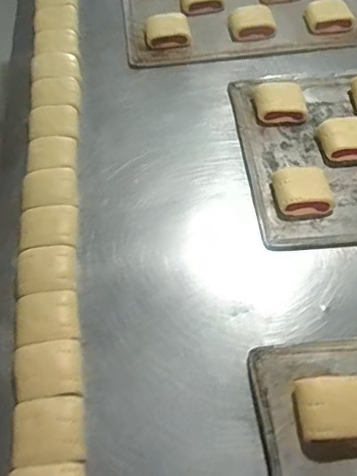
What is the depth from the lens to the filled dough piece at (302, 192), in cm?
68.0
